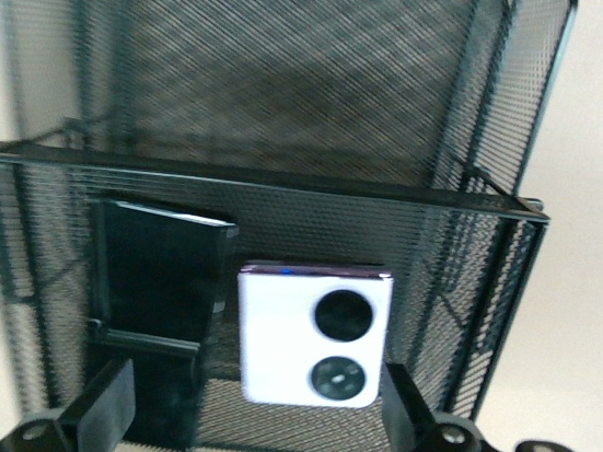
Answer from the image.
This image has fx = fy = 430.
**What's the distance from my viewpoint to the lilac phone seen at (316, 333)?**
Looks like 8.8 in.

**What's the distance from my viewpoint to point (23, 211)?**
Looks like 7.9 in.

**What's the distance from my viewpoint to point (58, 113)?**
Looks like 8.9 in.

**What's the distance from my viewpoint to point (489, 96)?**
Looks like 9.8 in.

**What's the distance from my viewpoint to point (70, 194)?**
Looks like 8.1 in.

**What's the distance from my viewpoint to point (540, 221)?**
Looks like 7.3 in.

